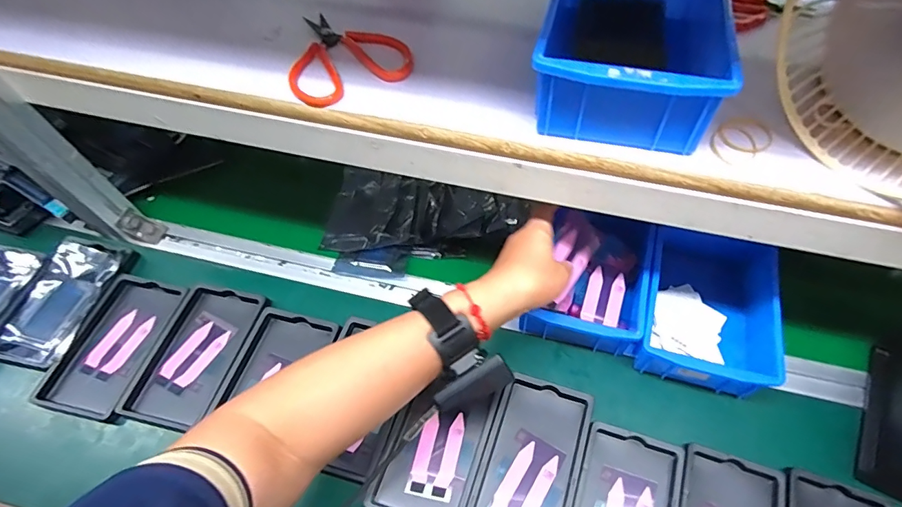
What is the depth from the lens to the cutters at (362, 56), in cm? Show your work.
Edge pixels: (290, 68), (414, 68)
Real span across the line of sight ≈ 10.8 cm
Span in the image = 414 - 290 = 124 px
Focal length ≈ 450 px
Depth = focal length · real span / span in the image = 450 · 10.8 / 124 = 39.2 cm
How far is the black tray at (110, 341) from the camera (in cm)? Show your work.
Edge pixels: (161, 286), (68, 412)
Real span across the line of sight ≈ 17.4 cm
Span in the image = √((161 - 68)² + (412 - 286)²) = 157 px
Depth = focal length · real span / span in the image = 450 · 17.4 / 157 = 49.9 cm
